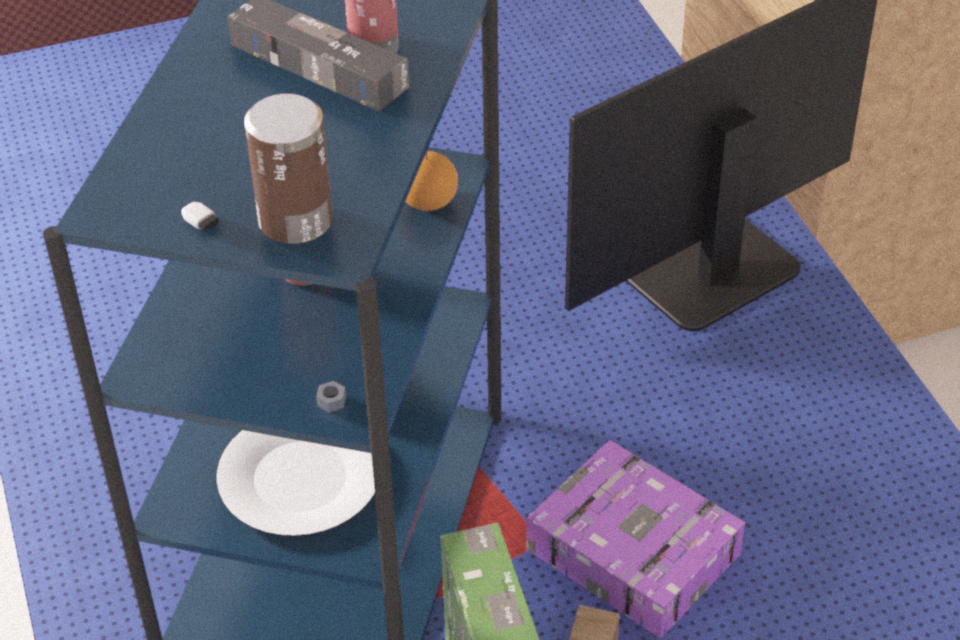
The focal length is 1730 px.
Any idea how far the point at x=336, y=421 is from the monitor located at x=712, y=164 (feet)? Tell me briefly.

Best guess: 2.7ft.

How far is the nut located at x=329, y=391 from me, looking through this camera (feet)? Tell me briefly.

5.6ft.

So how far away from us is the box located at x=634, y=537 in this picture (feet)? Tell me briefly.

Looks like 6.7ft.

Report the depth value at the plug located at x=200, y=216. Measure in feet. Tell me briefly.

Close to 5.1ft.

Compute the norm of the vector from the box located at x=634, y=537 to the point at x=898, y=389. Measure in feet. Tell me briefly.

Estimated: 1.6ft.

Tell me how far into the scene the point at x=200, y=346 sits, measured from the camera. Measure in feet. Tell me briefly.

The camera is 5.7ft from the point at x=200, y=346.

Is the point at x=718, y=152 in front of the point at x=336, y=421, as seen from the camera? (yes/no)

No.

